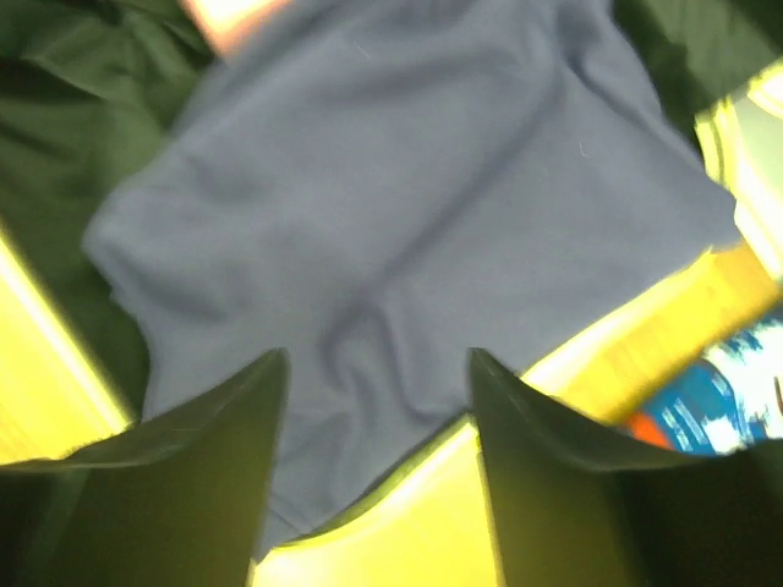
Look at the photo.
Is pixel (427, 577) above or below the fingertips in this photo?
Below.
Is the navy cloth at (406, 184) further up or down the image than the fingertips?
Up.
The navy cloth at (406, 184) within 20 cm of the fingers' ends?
Yep.
